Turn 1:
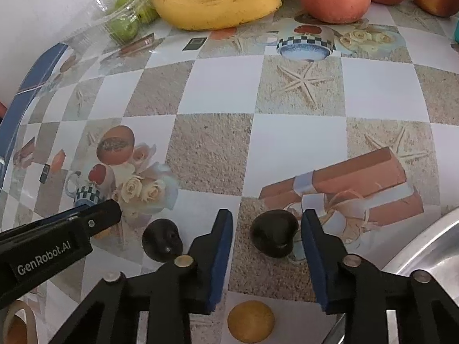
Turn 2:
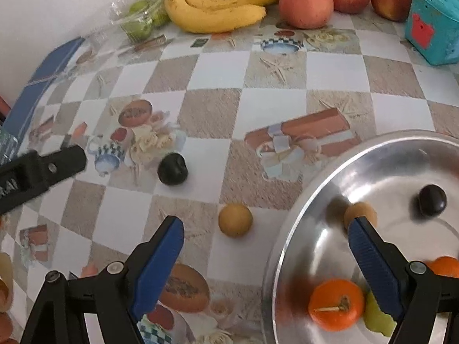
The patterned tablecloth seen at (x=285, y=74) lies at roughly 24.9 centimeters from the camera.
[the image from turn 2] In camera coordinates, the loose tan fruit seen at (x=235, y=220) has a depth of 16.4 centimeters.
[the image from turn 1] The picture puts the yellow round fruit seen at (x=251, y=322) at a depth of 10.1 centimeters.
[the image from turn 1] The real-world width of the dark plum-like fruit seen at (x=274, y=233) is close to 2.6 centimeters.
